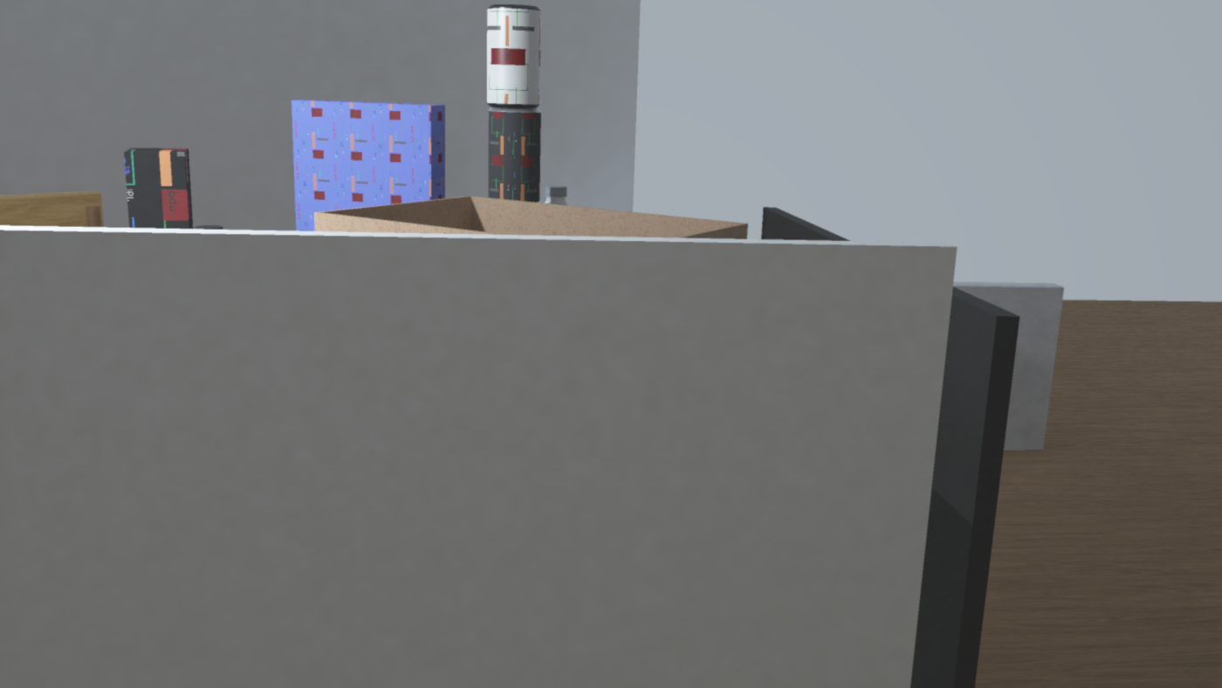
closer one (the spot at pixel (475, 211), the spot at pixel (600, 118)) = The spot at pixel (475, 211)
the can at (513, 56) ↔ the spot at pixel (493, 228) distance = 0.21 m
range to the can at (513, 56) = 1.31 m
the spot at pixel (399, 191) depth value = 1.39 m
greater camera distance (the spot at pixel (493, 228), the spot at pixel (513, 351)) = The spot at pixel (493, 228)
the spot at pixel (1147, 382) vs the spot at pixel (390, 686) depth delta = 3.57 m
